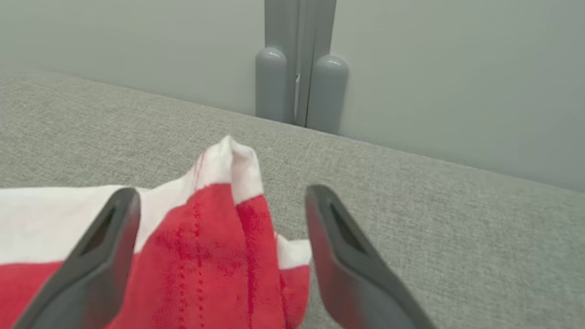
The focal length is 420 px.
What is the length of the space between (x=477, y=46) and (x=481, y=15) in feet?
0.098

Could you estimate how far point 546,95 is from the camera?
45.1 cm

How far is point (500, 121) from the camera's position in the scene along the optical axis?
482 mm

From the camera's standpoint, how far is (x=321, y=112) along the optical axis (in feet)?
1.734

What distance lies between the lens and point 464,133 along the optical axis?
501 mm

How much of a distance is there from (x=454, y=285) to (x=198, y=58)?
0.438 metres

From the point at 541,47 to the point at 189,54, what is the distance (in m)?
0.362

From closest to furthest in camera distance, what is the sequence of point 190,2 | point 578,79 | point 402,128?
point 578,79 < point 190,2 < point 402,128

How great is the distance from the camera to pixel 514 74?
0.444m

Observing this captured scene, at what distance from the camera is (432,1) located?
1.360 feet

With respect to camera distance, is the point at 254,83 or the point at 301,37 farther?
the point at 254,83

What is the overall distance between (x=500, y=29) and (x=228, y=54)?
10.82 inches

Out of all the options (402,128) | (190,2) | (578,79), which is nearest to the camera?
(578,79)

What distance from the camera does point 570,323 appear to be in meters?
0.155

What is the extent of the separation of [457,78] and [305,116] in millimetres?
166

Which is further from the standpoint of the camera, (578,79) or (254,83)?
(254,83)

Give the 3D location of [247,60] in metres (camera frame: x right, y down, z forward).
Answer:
(-0.054, -0.125, 0.507)

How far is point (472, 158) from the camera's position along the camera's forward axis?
51.7cm

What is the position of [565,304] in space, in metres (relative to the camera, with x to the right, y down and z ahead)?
(0.090, 0.047, 0.160)

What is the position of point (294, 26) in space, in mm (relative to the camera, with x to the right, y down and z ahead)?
(1, -148, 465)

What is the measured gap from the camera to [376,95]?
499 mm

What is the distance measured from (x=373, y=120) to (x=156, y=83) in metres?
0.289

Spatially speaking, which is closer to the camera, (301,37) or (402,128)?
(301,37)
